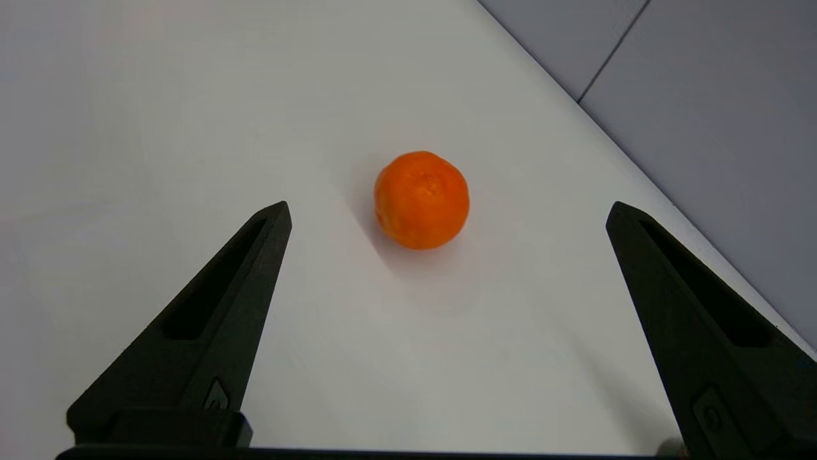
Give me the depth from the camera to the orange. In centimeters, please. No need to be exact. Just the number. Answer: 31
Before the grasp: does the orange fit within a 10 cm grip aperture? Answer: yes
